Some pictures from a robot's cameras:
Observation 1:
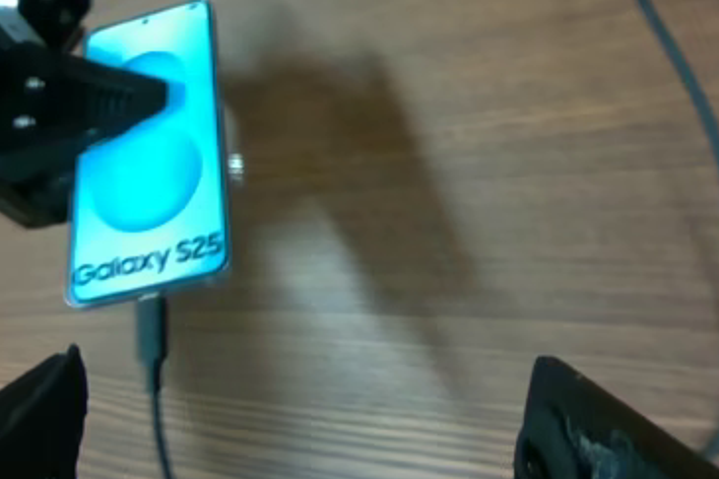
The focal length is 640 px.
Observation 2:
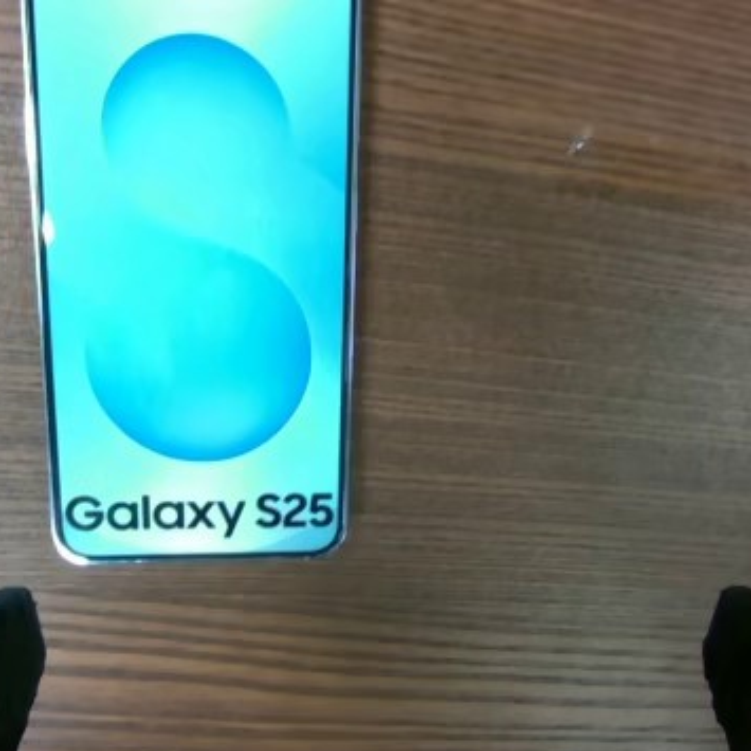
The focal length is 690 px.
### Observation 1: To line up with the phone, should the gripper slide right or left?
left

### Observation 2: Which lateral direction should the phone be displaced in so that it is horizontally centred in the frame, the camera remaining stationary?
right

